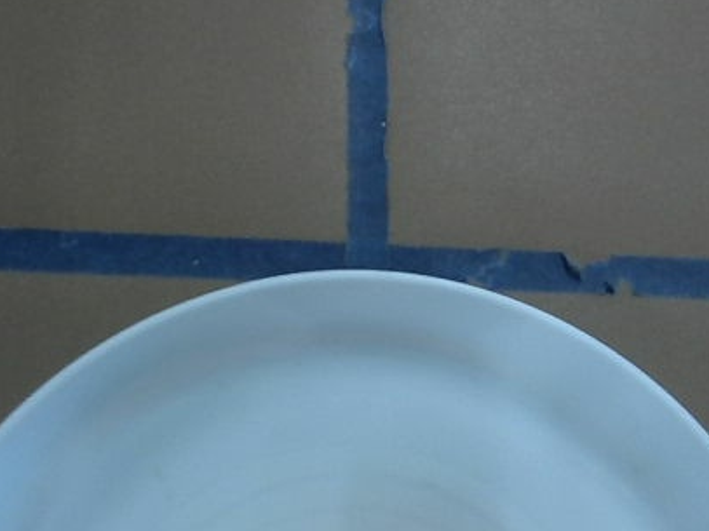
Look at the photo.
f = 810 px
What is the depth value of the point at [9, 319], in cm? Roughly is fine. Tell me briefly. Roughly 17 cm from the viewpoint.
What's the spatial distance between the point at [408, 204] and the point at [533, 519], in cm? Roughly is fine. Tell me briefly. Estimated: 8 cm.
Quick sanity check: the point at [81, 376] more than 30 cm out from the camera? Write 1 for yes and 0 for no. 0
